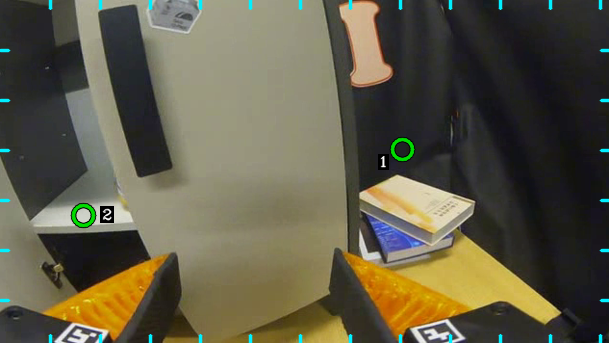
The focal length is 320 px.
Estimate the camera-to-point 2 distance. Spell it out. thirty-eight centimetres
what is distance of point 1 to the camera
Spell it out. one hundred three centimetres
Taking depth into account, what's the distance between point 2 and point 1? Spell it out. ninety-six centimetres
